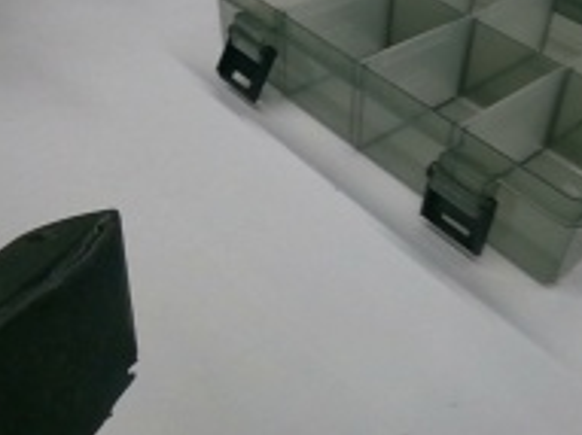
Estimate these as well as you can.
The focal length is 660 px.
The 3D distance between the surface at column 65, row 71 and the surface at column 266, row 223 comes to 135 mm.
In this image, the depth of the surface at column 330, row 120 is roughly 272 mm.
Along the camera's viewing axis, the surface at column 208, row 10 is 354 mm out.
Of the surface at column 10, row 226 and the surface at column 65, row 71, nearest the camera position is the surface at column 10, row 226.
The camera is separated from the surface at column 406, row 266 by 223 mm.
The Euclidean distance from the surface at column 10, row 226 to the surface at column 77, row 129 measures 55 mm.
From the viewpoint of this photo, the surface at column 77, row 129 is 280 mm away.
